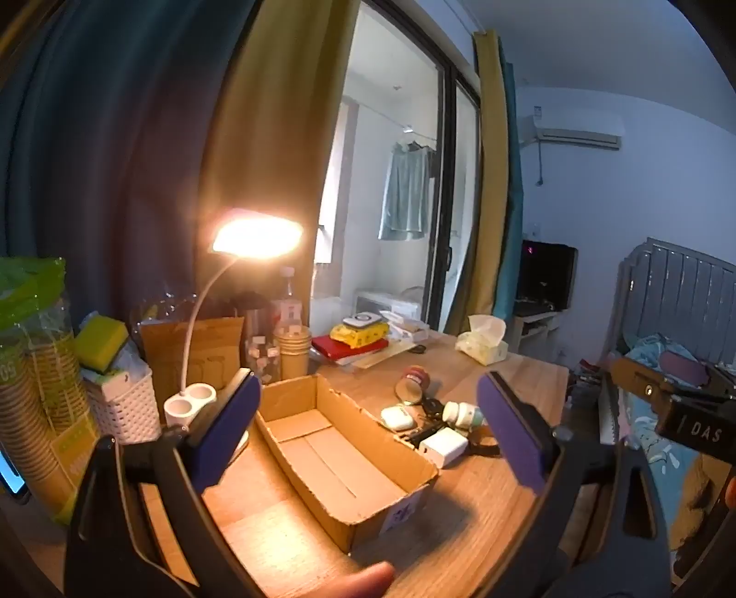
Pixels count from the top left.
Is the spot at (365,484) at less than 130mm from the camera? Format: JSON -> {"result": false}
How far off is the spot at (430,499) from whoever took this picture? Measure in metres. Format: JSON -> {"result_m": 0.27}
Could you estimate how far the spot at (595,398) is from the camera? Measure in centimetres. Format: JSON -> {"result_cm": 152}
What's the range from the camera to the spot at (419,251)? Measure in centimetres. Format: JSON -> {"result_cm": 217}
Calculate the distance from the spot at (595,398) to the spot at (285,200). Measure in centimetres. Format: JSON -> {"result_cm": 237}
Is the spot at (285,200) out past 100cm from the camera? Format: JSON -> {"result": false}
